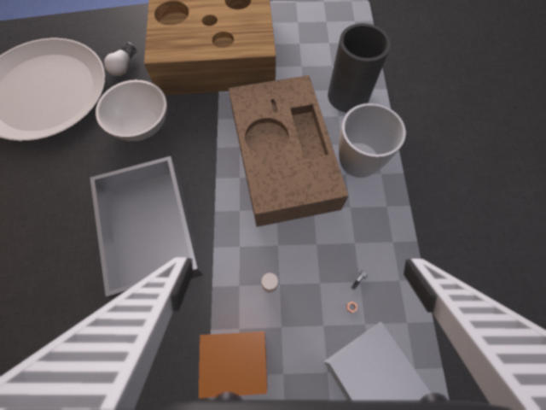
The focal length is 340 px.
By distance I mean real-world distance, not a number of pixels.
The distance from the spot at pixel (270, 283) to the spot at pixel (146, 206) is 17 centimetres.
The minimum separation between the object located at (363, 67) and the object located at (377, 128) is 4 centimetres.
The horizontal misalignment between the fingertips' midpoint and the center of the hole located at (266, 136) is 19 centimetres.
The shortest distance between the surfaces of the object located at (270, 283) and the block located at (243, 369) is 4 centimetres.
